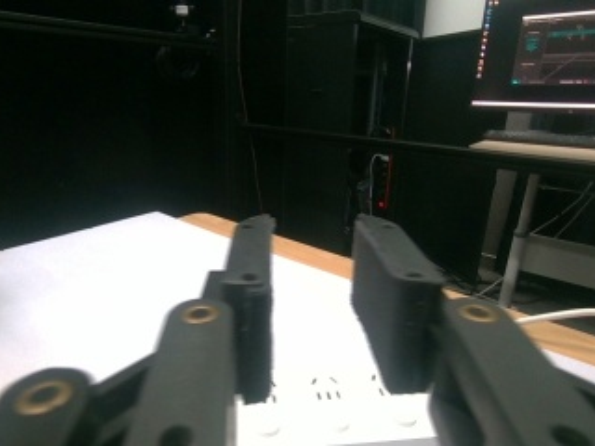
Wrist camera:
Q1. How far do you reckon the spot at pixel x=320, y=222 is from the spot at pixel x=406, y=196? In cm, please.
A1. ~69.1 centimetres

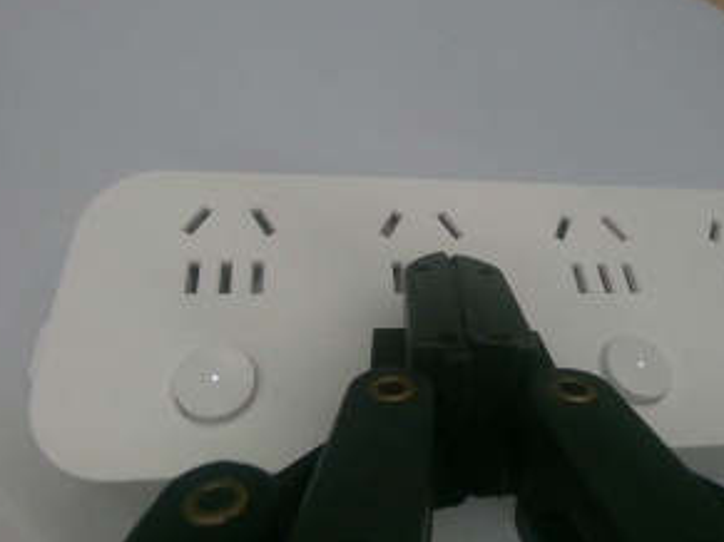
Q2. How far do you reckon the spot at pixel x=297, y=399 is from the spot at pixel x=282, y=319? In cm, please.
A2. ~1.7 centimetres

